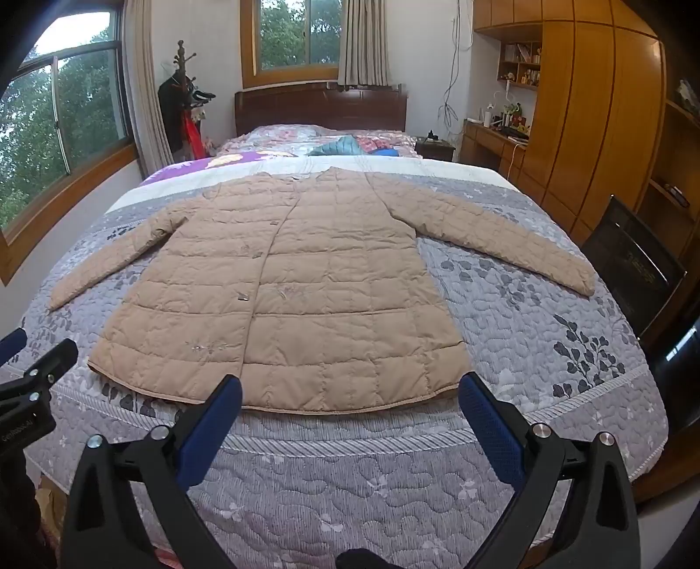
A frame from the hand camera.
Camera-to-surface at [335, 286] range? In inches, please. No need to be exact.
Approx. 14 inches
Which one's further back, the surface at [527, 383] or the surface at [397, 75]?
The surface at [397, 75]
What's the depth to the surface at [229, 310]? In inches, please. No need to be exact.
Approx. 12 inches
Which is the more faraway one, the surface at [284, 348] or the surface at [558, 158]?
The surface at [558, 158]
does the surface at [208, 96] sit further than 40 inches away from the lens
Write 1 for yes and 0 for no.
1
